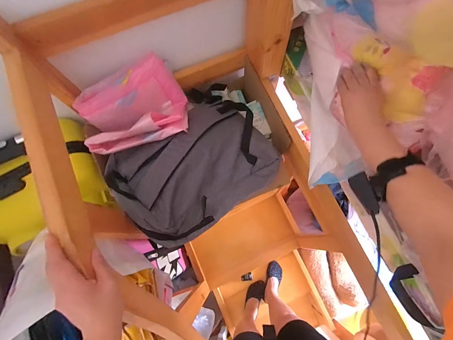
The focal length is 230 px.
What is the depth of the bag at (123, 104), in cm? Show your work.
Endpoints: (85, 142), (188, 103)
Real span ≈ 29.8 cm
Apparent span = √((188 − 85)² + (142 − 103)²) = 110 px
Depth = focal length × real span ÷ apparent span = 230 × 29.8 ÷ 110 = 62.3 cm
